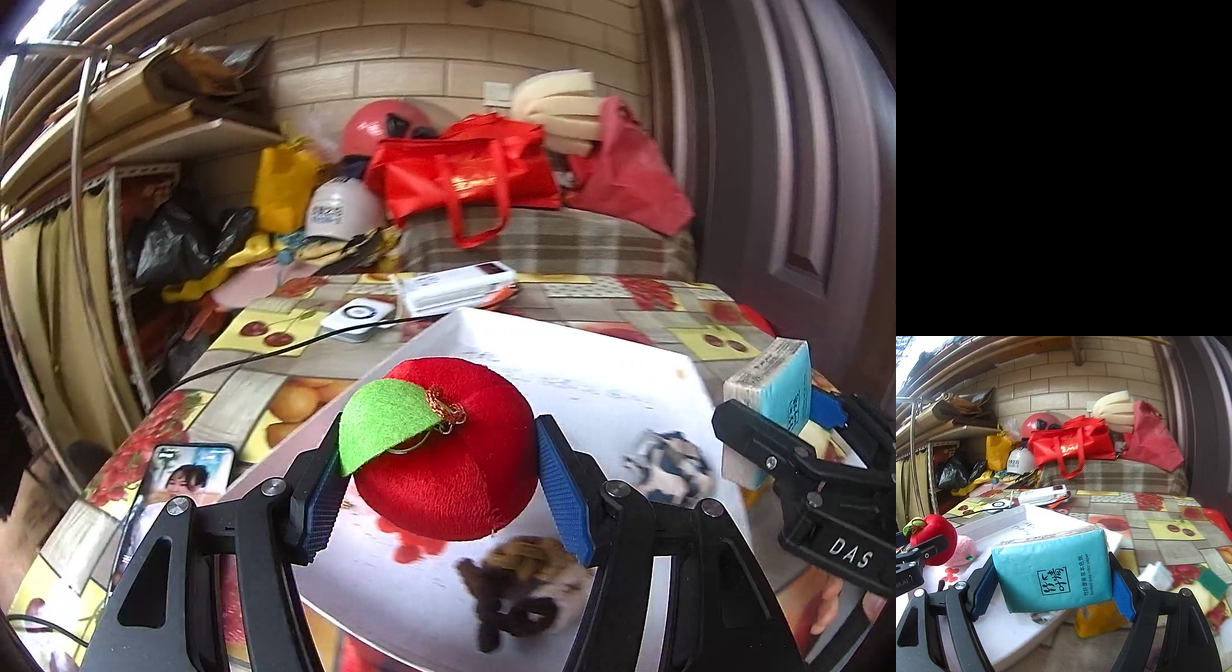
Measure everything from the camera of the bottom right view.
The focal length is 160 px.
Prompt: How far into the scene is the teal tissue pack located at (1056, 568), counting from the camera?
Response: around 8.6 centimeters

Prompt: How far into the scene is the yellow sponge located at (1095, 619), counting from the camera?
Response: around 11.2 centimeters

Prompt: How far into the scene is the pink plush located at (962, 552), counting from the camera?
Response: around 20.2 centimeters

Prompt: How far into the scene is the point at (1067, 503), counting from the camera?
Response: around 50.8 centimeters

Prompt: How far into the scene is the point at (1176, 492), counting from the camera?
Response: around 58.9 centimeters

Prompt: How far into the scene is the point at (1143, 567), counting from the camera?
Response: around 22.6 centimeters

